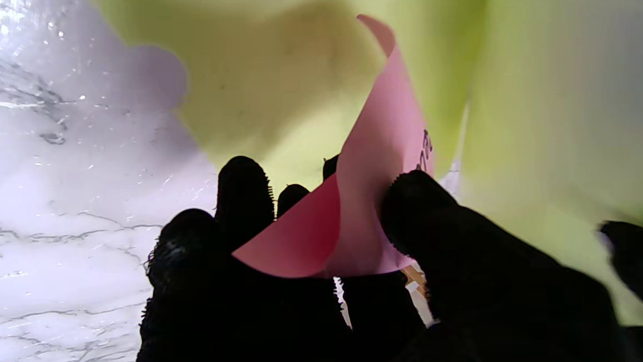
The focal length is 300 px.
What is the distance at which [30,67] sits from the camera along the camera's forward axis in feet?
0.348

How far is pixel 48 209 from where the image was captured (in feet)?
0.453

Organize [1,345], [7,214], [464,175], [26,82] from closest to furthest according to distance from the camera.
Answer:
1. [26,82]
2. [7,214]
3. [1,345]
4. [464,175]

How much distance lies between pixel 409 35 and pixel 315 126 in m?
0.084

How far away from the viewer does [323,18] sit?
0.512 ft

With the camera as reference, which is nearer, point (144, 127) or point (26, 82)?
point (26, 82)

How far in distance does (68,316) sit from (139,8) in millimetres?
181

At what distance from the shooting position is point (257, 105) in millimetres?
165

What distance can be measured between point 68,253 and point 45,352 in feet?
0.293

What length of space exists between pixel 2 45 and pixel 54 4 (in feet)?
0.071

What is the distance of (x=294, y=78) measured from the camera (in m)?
0.168

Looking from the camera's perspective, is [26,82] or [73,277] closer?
[26,82]

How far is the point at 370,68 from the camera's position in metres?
0.194

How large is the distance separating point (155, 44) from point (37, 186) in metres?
0.079

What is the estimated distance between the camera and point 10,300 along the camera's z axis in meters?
0.154

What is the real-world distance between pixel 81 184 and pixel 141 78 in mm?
58

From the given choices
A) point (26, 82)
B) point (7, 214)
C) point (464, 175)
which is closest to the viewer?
point (26, 82)

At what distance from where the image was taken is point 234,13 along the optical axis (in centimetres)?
13.2

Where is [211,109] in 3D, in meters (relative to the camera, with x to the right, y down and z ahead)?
(-0.055, -0.035, 0.153)

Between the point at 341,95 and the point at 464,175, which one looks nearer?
the point at 341,95

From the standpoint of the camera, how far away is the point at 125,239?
171mm

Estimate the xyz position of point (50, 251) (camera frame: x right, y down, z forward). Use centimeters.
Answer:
(-13.5, 3.5, 15.0)

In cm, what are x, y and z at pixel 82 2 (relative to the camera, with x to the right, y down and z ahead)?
(-8.1, -6.0, 10.4)
